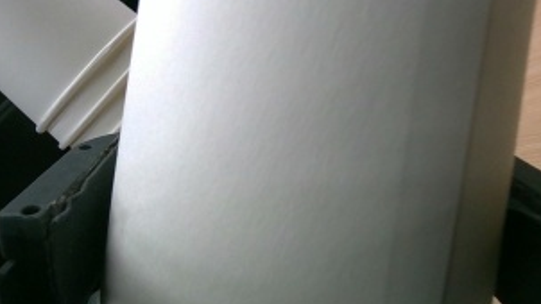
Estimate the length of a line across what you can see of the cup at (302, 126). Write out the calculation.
Real size: about 6.4 cm
Opposite edges: (126, 104), (513, 154)
Apparent size = sqrt((513 - 126)^2 + (154 - 104)^2) = 390 px
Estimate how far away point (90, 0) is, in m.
0.193
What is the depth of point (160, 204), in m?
0.060
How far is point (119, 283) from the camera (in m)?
0.068
